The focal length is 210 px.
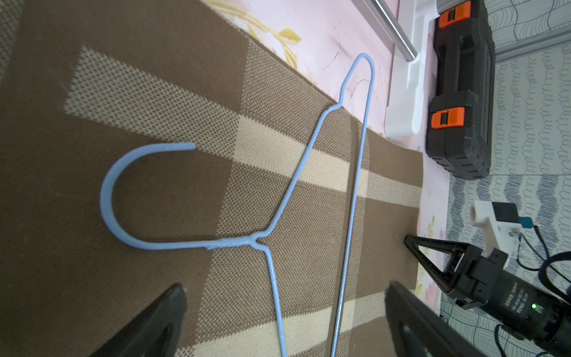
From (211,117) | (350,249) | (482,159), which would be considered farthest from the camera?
(482,159)

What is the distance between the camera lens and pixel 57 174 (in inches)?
3.75

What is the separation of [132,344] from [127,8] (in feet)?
0.47

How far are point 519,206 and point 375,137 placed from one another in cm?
56.6

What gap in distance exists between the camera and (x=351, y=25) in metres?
0.28

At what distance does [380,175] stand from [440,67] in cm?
41.4

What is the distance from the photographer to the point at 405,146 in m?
0.40

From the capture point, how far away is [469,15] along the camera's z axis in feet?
1.45

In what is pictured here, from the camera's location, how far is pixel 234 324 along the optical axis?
0.495 feet

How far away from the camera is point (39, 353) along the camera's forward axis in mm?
93

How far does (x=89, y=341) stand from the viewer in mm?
103

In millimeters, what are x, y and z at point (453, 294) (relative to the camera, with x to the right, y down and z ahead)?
(221, 143, 275)

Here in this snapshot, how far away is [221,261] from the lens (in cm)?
14.3

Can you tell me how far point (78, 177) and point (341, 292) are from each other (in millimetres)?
238

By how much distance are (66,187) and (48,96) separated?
3.9 centimetres

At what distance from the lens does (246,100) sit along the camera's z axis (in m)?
0.15

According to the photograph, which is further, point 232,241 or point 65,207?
point 232,241

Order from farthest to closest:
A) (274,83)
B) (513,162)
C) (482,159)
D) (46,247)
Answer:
(513,162), (482,159), (274,83), (46,247)

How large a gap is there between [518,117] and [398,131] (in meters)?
0.53

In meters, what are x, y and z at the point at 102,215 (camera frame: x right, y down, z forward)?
(-0.091, 0.017, 0.104)

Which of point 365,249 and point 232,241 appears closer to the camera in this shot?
point 232,241

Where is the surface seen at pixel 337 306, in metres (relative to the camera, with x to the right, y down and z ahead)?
(0.056, 0.130, 0.227)

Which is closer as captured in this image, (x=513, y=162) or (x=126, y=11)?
(x=126, y=11)
